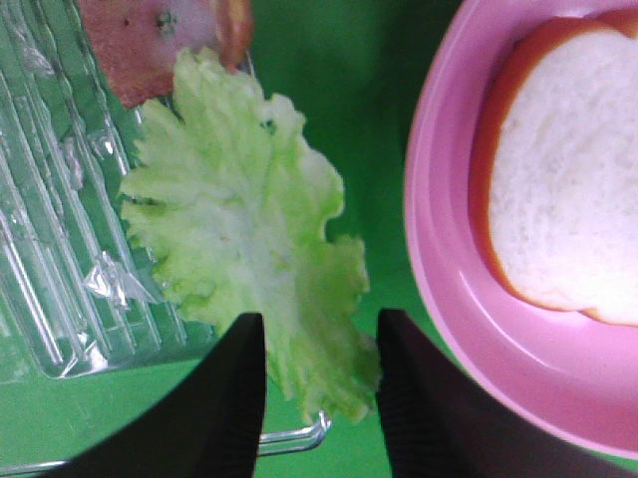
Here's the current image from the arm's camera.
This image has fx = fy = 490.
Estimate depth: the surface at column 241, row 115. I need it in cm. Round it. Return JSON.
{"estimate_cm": 13}

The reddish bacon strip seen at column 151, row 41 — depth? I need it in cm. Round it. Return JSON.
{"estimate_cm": 16}

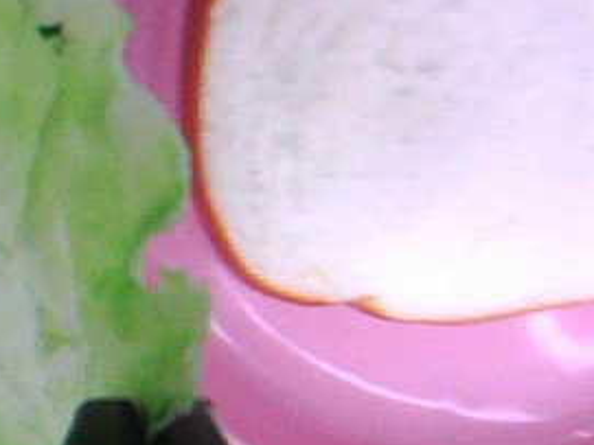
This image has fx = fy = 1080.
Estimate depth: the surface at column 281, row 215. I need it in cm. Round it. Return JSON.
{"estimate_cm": 23}

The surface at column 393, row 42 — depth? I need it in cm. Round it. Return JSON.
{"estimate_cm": 22}

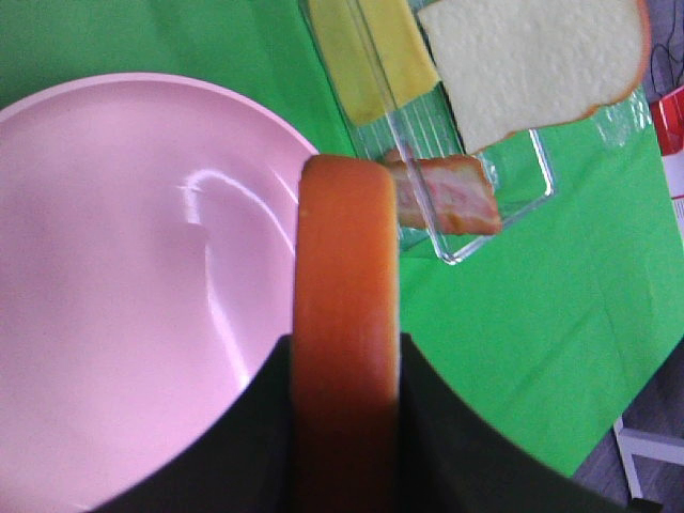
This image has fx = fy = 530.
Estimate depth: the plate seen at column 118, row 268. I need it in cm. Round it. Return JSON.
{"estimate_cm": 24}

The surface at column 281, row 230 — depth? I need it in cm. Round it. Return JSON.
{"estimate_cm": 29}

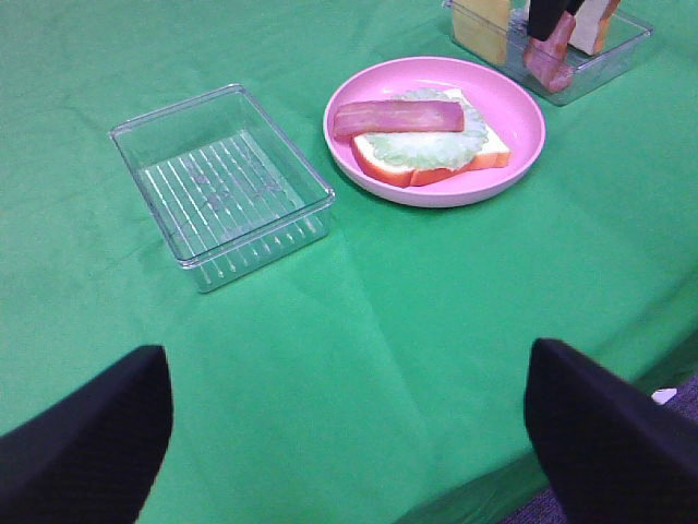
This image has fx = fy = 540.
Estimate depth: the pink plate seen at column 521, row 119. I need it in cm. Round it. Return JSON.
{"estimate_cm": 54}

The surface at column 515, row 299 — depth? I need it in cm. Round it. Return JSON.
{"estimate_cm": 42}

